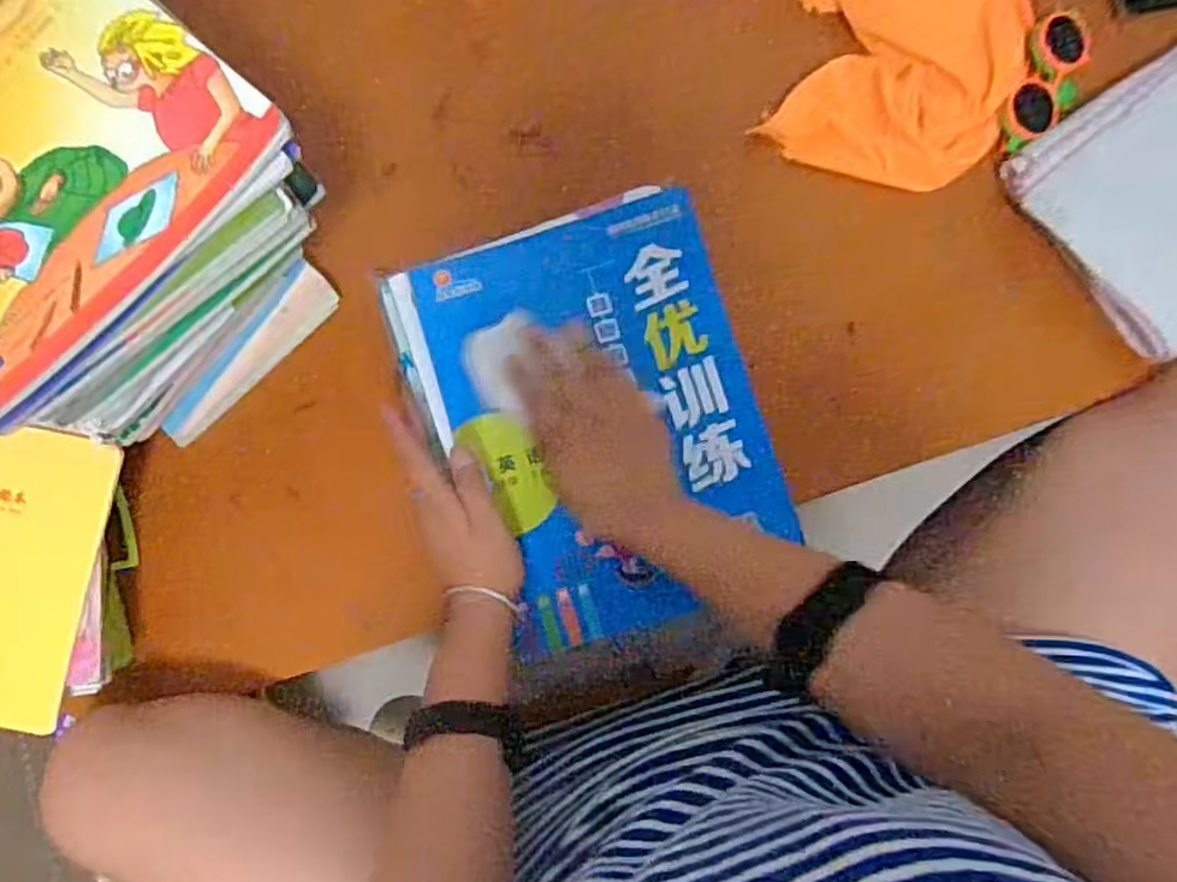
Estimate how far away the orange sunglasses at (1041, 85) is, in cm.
56.8
